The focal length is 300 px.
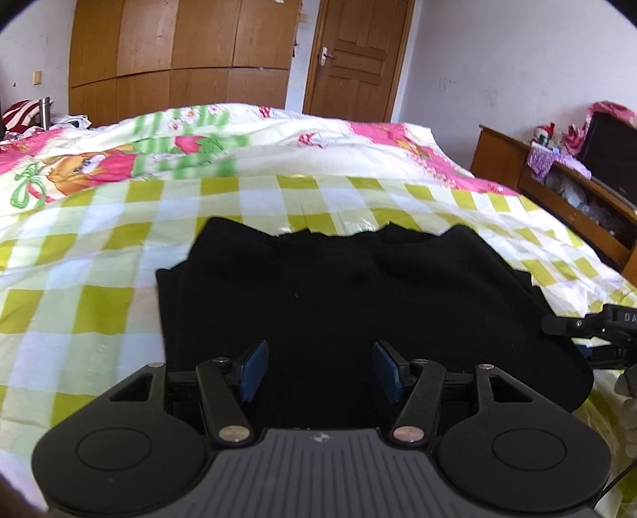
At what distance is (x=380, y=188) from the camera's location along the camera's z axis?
1.503 feet

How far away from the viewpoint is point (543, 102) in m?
1.178

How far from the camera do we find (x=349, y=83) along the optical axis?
2.348 meters

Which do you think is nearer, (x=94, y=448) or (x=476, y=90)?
(x=94, y=448)

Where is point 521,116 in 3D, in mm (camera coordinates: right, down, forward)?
(1295, -1038, 1371)

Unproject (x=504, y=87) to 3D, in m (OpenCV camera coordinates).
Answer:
(1.261, -1.302, 1.427)

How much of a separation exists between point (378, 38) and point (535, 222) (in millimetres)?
2628

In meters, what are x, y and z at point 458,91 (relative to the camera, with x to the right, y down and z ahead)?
(1.105, -1.495, 1.856)

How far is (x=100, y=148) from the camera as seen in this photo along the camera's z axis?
52.6 centimetres

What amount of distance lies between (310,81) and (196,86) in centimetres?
110.9

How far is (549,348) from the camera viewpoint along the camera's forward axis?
0.205m

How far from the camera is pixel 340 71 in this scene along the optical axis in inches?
88.58

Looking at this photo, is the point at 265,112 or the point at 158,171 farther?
the point at 265,112

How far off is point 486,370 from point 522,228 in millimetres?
574

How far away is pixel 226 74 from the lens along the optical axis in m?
1.606

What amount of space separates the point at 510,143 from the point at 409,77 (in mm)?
1884

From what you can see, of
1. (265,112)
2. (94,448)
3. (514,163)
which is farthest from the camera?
(514,163)

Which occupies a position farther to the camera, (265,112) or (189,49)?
(189,49)

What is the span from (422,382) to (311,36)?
2855mm

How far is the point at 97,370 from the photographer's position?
164 mm

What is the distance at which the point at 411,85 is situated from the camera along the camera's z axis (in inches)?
94.31

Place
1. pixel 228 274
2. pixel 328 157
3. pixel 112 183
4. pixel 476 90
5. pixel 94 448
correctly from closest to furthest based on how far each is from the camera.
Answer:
pixel 94 448 < pixel 228 274 < pixel 112 183 < pixel 328 157 < pixel 476 90

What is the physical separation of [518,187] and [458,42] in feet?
5.396
